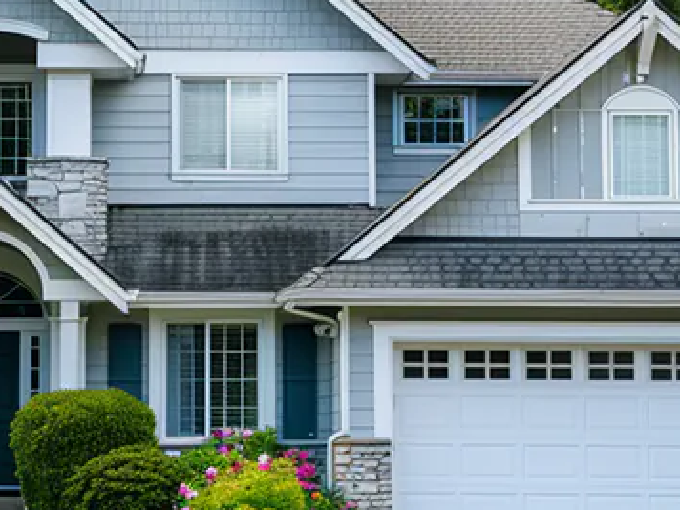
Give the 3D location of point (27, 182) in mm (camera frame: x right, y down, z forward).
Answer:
(-3784, -875, 22409)

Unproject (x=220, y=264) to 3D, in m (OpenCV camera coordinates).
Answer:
(-1.42, 0.11, 22.23)

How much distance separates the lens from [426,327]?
20.4 metres

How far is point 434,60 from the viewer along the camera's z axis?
2402 cm

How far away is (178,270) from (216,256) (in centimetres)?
54

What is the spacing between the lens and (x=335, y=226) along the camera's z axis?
75.5ft

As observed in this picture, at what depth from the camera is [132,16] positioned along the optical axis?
23.4m

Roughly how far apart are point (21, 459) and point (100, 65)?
5.02 metres

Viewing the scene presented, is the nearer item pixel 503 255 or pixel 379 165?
pixel 503 255

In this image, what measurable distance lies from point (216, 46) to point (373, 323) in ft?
16.0

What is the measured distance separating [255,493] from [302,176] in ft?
25.0

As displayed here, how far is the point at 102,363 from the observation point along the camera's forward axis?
73.4 ft

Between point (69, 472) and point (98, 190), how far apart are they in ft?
12.8

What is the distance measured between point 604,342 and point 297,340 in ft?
12.7

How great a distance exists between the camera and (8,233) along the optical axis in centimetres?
2091

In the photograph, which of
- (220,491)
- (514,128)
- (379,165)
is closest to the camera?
(220,491)

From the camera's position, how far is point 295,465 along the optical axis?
19.4 m

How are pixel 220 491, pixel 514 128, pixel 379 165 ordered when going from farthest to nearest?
1. pixel 379 165
2. pixel 514 128
3. pixel 220 491

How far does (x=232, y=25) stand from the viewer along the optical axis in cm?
2343

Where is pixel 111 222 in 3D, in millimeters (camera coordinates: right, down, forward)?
(-2826, -399, 22985)

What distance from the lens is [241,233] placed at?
22881 millimetres

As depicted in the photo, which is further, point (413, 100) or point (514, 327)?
point (413, 100)

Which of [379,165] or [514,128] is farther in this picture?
[379,165]
